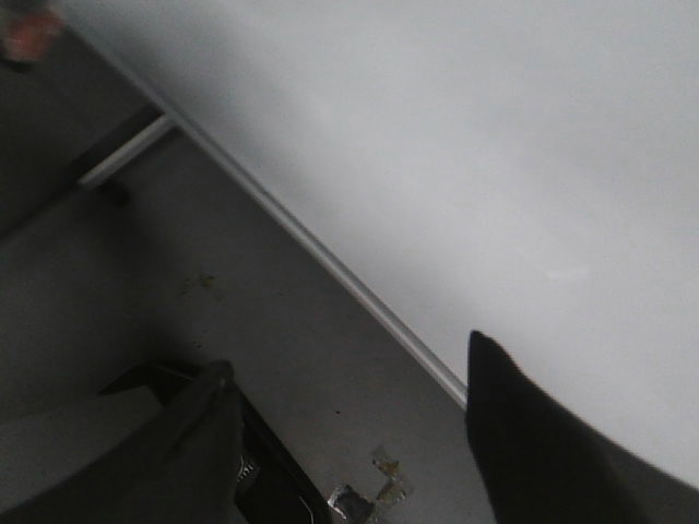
Which is the more faraway one, the spot at <400, 385> or the spot at <512, 227>?
1. the spot at <512, 227> 2. the spot at <400, 385>
Answer:
2
Camera distance of the spot at <92, 213>?
1. 0.334 m 2. 0.642 m 3. 0.174 m 4. 1.233 m
Answer:
4
Between the spot at <454, 87> and the spot at <52, 451>, how much farther out is the latter?
1. 0.083 m 2. 0.305 m 3. 0.159 m
Answer:
2
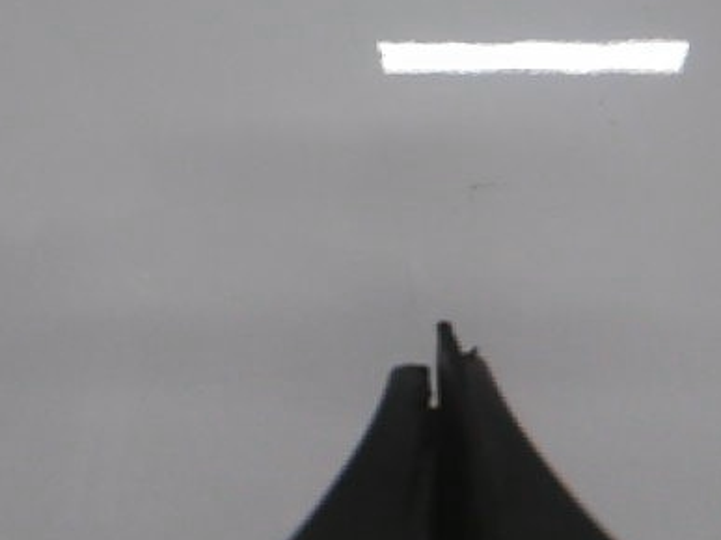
Which is the more faraway one, the spot at <531, 514> or the spot at <543, 140>?
1. the spot at <543, 140> 2. the spot at <531, 514>
Answer:
1
Camera distance of the spot at <209, 298>?
1. 0.196 m 2. 0.354 m
Answer:
2
